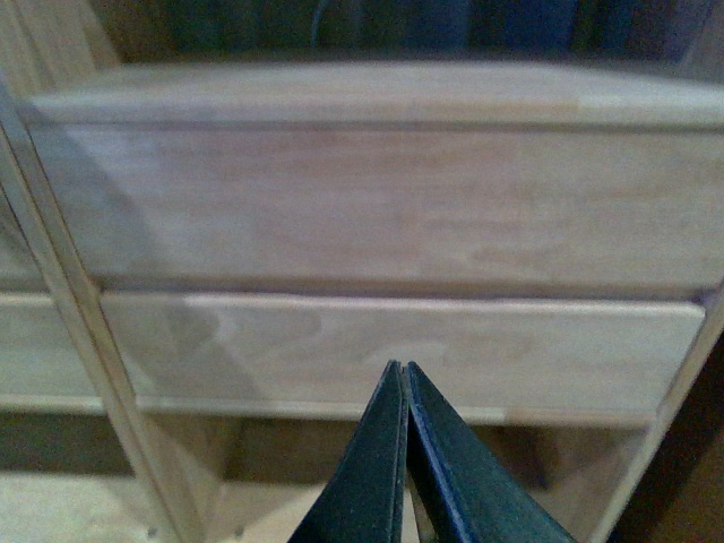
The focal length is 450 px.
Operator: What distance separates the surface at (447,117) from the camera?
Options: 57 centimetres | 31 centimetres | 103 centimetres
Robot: 31 centimetres
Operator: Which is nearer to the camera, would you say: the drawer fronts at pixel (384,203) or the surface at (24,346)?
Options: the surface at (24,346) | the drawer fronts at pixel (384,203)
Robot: the drawer fronts at pixel (384,203)
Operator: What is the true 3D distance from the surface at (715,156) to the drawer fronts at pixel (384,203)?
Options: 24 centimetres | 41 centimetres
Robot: 24 centimetres
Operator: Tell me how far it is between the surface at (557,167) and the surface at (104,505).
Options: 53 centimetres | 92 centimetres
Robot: 92 centimetres
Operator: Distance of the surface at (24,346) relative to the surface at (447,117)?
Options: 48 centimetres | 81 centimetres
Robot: 48 centimetres
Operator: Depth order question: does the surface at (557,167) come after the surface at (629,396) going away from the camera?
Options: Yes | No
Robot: No
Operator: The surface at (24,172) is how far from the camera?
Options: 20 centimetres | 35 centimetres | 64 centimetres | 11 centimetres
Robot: 35 centimetres
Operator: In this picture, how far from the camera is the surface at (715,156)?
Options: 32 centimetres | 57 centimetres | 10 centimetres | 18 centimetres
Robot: 32 centimetres
